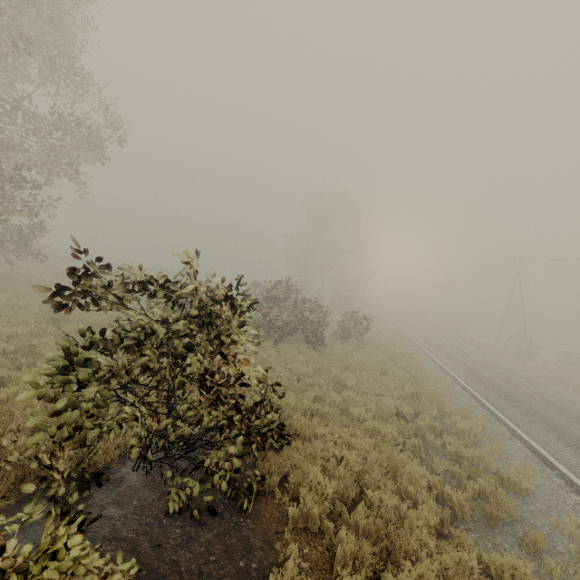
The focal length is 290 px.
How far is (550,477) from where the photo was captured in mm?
7414

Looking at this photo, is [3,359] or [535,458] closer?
[3,359]

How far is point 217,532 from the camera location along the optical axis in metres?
4.24

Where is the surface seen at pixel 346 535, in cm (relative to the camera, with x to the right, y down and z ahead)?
(90, 392, 463)

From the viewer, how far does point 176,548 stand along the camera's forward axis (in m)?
3.89

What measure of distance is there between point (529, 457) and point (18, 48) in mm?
20770

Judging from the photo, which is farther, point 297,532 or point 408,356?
point 408,356

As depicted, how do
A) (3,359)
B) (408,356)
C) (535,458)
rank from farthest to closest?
1. (408,356)
2. (535,458)
3. (3,359)

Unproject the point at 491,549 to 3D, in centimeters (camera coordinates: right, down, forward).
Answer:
(321, 414, 462)

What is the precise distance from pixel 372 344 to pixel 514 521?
15.2 metres

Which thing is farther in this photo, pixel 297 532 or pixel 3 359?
pixel 3 359

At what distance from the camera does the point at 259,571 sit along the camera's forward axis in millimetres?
3811

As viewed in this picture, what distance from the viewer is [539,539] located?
4.71 m

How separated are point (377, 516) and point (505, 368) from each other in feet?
74.5

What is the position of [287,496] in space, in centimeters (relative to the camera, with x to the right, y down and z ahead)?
(-4, 370, 521)

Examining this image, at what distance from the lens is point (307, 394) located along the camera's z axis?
912 centimetres

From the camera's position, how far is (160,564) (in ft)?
12.0

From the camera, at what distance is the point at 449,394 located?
12.8 m

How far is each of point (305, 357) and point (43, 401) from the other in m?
9.41

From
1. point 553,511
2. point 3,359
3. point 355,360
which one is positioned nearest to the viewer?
point 553,511

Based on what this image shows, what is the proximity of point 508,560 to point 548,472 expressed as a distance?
535 centimetres

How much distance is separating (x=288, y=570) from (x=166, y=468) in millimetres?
2801

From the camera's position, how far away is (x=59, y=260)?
30500 mm
